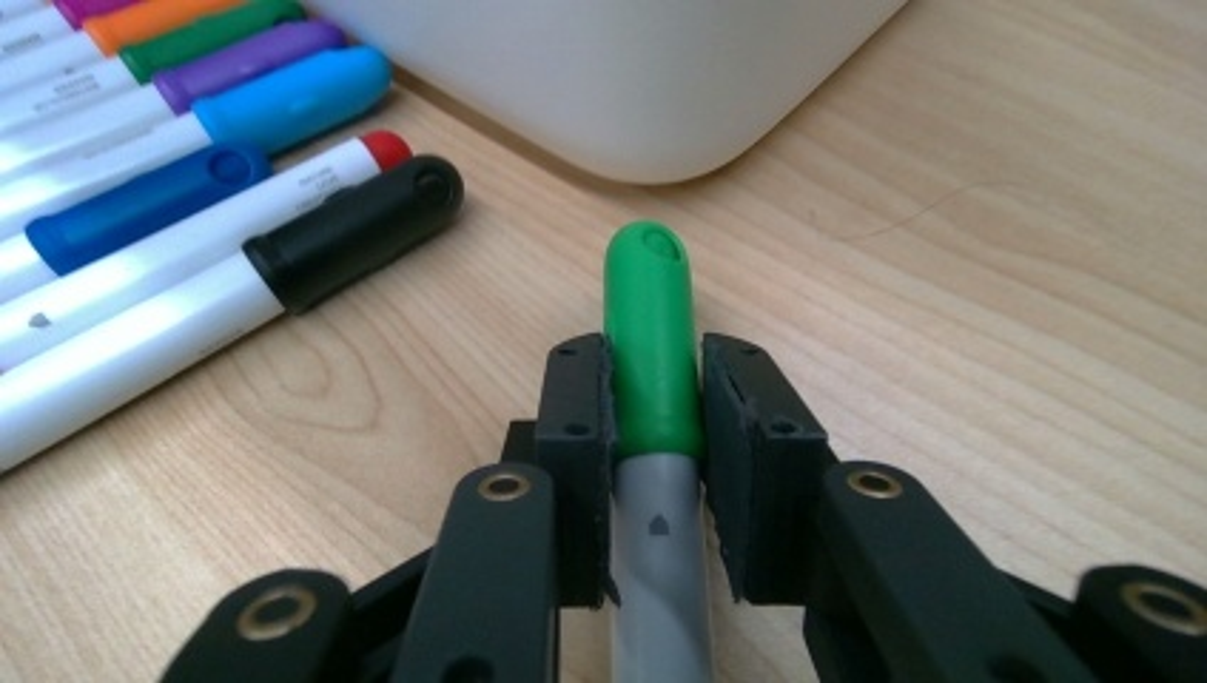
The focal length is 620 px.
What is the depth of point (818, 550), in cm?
7.2
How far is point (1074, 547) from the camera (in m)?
0.108
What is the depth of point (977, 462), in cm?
11.6
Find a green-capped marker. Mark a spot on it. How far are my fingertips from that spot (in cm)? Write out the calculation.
Where the fingertips would meet: pixel (651, 389), depth ≈ 11.2 cm
Green-capped marker: pixel (650, 334), depth ≈ 9.8 cm
Ahead = object depth - fingertip depth = 9.8 - 11.2 = -1.4 cm
Right of the fingertips ≈ -0.1 cm
Down from the fingertips ≈ -1.0 cm
Total distance = √(ahead² + right² + down²) = √((-1.4)² + (-0.1)² + (-1.0)²) = 1.7 cm
